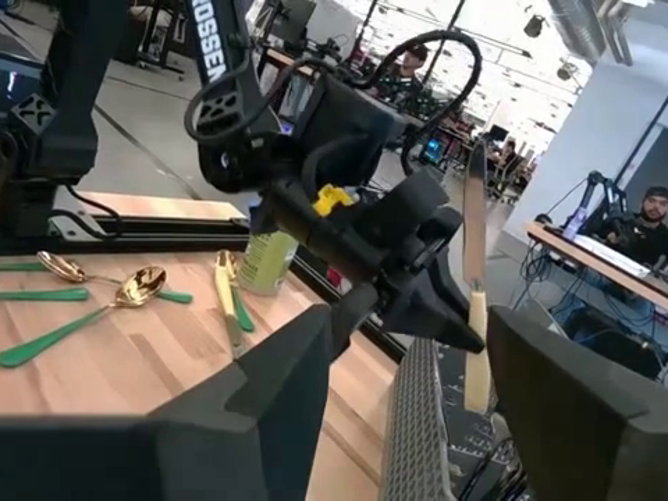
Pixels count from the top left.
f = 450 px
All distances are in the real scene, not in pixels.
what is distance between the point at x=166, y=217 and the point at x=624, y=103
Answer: 4.94 m
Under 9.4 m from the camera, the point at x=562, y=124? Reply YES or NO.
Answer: YES
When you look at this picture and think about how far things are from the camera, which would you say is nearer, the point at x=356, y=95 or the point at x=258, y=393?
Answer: the point at x=258, y=393
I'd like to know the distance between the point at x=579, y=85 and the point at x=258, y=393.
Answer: 5.37 m
